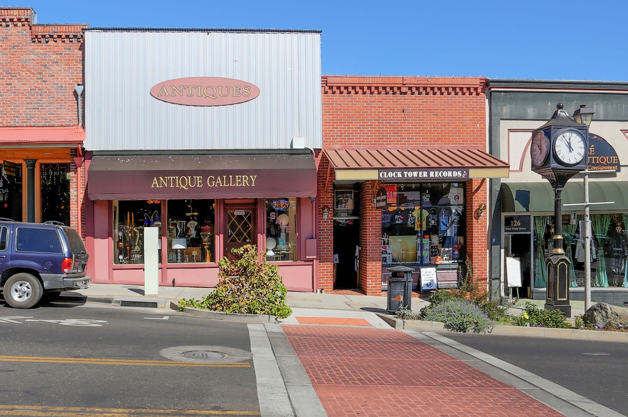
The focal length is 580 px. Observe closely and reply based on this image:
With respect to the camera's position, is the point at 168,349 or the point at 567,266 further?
the point at 567,266

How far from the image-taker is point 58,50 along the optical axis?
16328 millimetres

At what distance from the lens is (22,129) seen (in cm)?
1591

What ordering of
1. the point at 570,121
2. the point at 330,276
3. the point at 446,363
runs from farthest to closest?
the point at 330,276, the point at 570,121, the point at 446,363

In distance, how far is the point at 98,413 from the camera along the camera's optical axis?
5602 millimetres

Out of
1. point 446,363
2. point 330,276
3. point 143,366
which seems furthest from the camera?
point 330,276

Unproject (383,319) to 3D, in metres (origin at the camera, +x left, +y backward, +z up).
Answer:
(-1.60, -13.21, -2.53)

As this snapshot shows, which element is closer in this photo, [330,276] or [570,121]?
[570,121]

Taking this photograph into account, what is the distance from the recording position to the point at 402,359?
8891 mm

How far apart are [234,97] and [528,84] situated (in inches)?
349

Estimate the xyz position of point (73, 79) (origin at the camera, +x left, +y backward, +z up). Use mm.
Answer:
(6761, -16297, 3623)

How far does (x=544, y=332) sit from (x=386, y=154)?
6737 millimetres

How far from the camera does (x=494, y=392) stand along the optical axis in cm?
726

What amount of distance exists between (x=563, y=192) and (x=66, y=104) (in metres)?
14.5

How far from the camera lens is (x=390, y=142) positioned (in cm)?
1733

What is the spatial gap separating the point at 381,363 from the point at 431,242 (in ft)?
30.7

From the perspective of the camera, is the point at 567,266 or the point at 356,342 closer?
the point at 356,342

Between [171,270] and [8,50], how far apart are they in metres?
7.72

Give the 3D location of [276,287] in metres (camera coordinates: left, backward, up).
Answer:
(0.80, -12.41, -1.70)

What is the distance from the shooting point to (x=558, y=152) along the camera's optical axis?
14234 mm

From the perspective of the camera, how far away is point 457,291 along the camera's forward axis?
14.2 m

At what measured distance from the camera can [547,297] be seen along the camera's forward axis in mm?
14148

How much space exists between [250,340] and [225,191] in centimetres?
673
